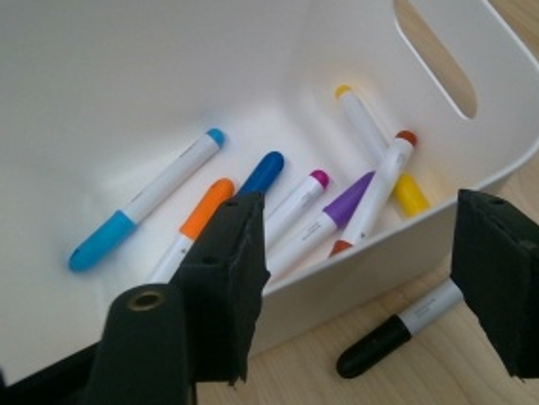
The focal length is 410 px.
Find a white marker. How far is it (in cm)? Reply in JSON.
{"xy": [309, 188], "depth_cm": 28.4}
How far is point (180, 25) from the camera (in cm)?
24.2
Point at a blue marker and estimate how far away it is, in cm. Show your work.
Location: (118, 228)
Endpoints: (72, 269), (222, 133)
Size in the image = sqrt((222 - 72)**2 + (269 - 133)**2) = 202 px
Real size ~ 13.4 cm
Distance from the camera = focal length * real size / size in the image = 410 * 13.4 / 202 = 27.2 cm
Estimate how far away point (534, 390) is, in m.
0.233
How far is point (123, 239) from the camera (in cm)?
28.5
